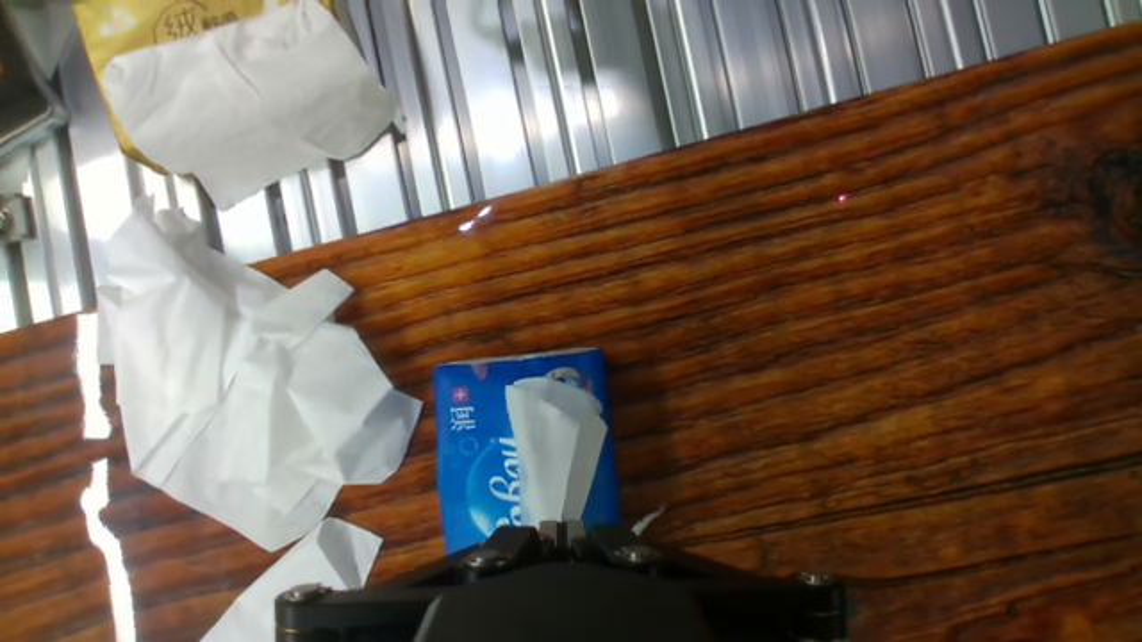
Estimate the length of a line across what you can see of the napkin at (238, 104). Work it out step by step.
Physical size: about 12.8 cm
Opposite edges: (136, 147), (359, 55)
Size in the image = sqrt((359 - 136)^2 + (147 - 55)^2) = 241 px
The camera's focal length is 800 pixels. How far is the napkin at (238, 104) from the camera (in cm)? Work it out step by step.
Distance from the camera = focal length * physical size / size in the image = 800 * 12.8 / 241 = 42.5 cm
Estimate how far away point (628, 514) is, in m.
0.469
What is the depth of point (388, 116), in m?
0.474
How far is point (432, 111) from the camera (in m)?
0.487
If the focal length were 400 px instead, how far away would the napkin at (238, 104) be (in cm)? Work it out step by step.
Distance from the camera = focal length * physical size / size in the image = 400 * 12.8 / 241 = 21.2 cm
